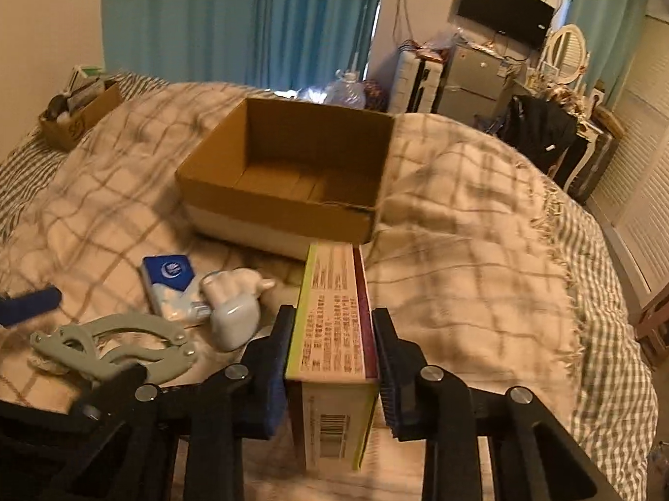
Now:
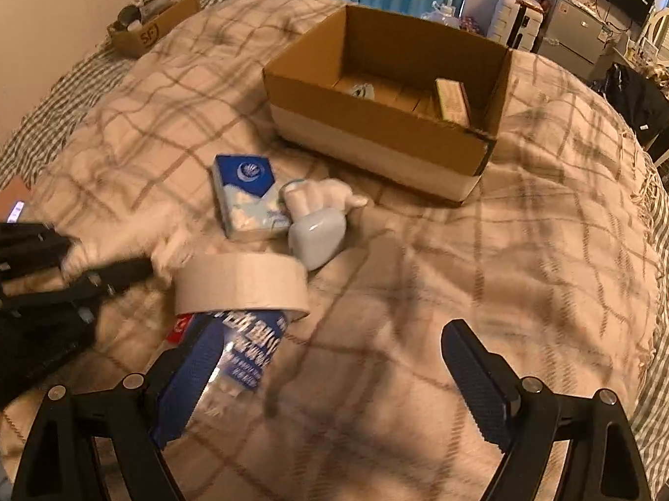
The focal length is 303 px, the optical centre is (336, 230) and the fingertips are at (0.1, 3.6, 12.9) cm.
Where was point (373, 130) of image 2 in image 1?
[272, 220]
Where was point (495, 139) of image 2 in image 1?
[375, 209]
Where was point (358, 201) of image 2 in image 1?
[267, 284]
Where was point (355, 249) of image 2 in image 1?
[270, 326]
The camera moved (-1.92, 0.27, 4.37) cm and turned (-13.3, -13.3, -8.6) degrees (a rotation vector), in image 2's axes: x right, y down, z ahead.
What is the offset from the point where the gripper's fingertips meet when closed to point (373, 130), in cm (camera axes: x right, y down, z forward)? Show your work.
Same point in image 1: (272, 220)
Lens distortion: too large to triangulate
Estimated depth ~ 24.8 cm
Right of the camera ~ 3.1 cm
Down from the camera ~ -8.6 cm
From the fingertips = (right, down, depth) - fingertips = (3.1, -8.6, 24.8) - (0.1, 3.6, 12.9) = (3.0, -12.2, 11.9) cm
Between the fingers? no
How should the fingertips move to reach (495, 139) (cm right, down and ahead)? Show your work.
Same point in image 1: (375, 209)
Lens distortion: too large to triangulate
Estimated depth ~ 20.0 cm
Right of the camera ~ 12.0 cm
Down from the camera ~ -7.0 cm
From the fingertips = (right, down, depth) - fingertips = (12.0, -7.0, 20.0) - (0.1, 3.6, 12.9) = (11.9, -10.6, 7.1) cm
Between the fingers? no
